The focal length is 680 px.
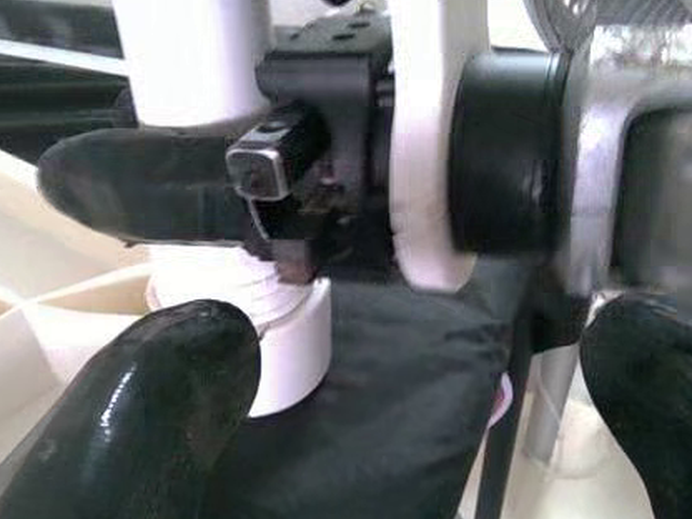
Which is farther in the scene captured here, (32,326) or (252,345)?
(32,326)

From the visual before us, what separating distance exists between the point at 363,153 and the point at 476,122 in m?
0.022

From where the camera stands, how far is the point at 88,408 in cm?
6.6

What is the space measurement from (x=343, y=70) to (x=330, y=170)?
1.9cm

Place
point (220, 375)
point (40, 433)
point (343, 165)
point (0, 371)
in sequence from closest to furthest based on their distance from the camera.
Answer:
point (40, 433)
point (220, 375)
point (343, 165)
point (0, 371)

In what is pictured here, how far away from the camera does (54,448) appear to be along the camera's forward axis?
61 millimetres

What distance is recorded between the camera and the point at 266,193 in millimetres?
118

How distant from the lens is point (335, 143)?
5.04 inches

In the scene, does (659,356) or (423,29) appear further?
(423,29)

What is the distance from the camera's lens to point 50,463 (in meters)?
0.060

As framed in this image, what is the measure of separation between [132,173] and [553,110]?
8.8 centimetres

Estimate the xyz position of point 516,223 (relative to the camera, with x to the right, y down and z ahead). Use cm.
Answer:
(3.1, -0.7, 12.1)

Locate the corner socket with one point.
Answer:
(275, 336)

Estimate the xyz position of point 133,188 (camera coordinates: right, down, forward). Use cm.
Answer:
(-4.6, -1.5, 14.6)

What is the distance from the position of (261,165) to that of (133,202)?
0.046 meters

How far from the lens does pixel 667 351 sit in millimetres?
76

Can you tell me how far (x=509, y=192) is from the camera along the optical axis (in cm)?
11.9

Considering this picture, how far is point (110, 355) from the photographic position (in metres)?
0.075
